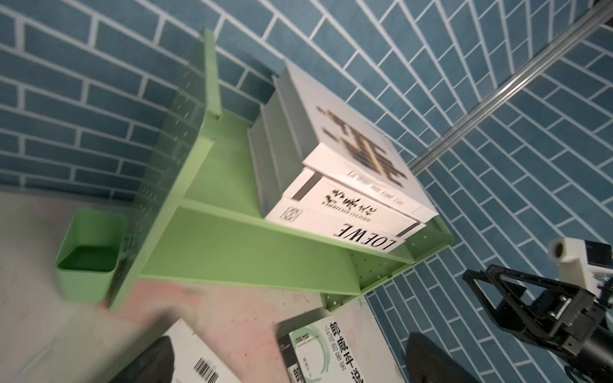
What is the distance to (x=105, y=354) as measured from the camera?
0.306 metres

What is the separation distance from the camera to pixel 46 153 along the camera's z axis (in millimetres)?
361

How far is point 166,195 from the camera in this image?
0.214 meters

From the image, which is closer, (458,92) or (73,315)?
(73,315)

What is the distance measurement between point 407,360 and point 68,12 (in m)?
0.443

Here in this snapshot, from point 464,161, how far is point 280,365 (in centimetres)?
73.2

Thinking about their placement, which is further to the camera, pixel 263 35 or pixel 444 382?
pixel 263 35

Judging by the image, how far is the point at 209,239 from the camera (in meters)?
0.391

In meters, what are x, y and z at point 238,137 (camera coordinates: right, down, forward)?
(-0.104, -0.074, 0.355)

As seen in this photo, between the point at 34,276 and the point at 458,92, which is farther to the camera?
the point at 458,92

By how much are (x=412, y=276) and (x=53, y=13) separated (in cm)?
94.9

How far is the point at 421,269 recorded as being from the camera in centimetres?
78.5

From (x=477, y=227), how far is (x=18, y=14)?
96.6cm

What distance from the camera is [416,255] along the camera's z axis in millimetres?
530

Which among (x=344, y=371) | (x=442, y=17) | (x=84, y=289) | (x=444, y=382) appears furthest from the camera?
(x=344, y=371)

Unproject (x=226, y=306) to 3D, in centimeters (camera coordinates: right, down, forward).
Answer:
(-16.7, 22.4, 46.8)

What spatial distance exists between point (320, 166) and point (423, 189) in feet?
2.248

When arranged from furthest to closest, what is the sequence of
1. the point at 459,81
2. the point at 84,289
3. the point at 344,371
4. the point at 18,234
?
the point at 459,81, the point at 344,371, the point at 18,234, the point at 84,289

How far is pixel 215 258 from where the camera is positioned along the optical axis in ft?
1.237

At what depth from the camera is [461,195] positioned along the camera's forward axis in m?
0.749

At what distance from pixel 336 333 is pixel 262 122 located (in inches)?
19.51

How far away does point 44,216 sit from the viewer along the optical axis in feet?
1.177

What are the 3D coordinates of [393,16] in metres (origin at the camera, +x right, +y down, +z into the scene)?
(0.144, -0.274, 0.433)
